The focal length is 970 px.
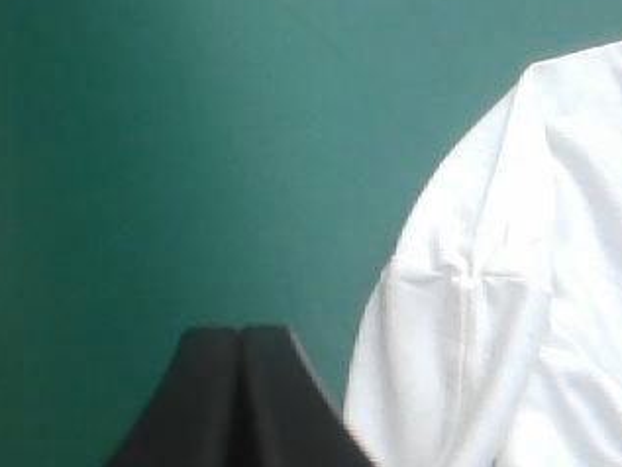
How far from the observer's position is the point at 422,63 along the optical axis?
46.5 cm

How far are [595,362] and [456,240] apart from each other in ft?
0.237

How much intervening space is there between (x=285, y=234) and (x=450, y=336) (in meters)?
0.083

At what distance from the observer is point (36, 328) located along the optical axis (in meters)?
0.422

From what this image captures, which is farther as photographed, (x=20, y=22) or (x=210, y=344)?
(x=20, y=22)

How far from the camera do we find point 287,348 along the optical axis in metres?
0.112

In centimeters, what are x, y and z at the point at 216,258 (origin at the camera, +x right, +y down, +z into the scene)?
(-4.2, 1.1, 43.1)

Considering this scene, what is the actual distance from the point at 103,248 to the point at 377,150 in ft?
0.437

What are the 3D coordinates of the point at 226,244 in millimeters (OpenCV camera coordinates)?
(-38, 5, 433)

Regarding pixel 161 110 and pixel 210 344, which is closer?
pixel 210 344

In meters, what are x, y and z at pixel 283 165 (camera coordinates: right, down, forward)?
(-0.013, -0.031, 0.447)

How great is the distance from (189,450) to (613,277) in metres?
0.359

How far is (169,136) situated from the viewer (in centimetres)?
45.5

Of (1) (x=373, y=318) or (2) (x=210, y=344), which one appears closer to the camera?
(2) (x=210, y=344)

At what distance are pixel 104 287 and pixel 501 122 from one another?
194mm

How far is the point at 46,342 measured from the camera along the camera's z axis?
16.51 inches

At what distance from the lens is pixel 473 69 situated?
0.462m

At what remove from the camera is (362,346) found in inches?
16.18

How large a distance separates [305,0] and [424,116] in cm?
8.8

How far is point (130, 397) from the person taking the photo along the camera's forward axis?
1.344 ft

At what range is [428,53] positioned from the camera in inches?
18.37
